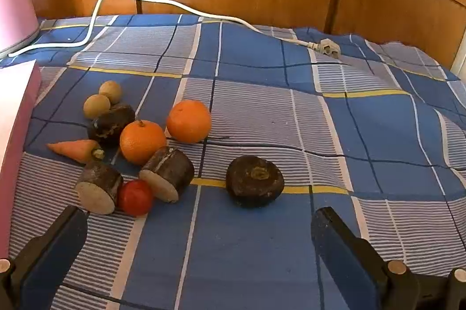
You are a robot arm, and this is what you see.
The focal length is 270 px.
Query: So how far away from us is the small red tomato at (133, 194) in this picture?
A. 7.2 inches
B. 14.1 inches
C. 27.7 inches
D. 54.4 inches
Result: A
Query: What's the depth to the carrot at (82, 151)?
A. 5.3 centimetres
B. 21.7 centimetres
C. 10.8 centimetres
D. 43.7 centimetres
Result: B
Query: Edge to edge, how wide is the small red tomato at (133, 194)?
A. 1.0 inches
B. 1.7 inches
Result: A
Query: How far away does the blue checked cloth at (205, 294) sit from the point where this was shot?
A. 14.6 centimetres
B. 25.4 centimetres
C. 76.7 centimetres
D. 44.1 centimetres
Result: A
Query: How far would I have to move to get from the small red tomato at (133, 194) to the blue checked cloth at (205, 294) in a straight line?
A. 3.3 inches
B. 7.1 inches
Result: A
